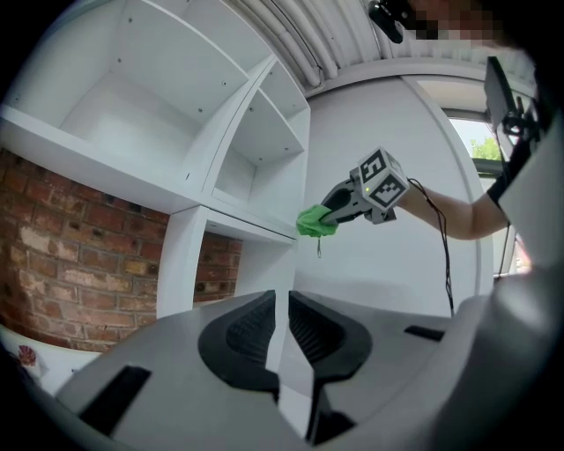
Operator: Range to the spot at pixel column 278, row 237?
Robot: 32 centimeters
Operator: Tell me the depth offset from the spot at pixel column 168, row 191 to the spot at pixel column 302, row 119.
Robot: 37 centimeters
Operator: In the actual world, the spot at pixel column 365, row 149 is how far from the spot at pixel column 287, row 215?
Robot: 71 centimeters
Operator: Next, the distance between the spot at pixel column 278, row 237 and the spot at pixel column 362, row 234.
Robot: 50 centimeters
Operator: Depth to the spot at pixel column 171, row 204, please.
Robot: 19 centimeters
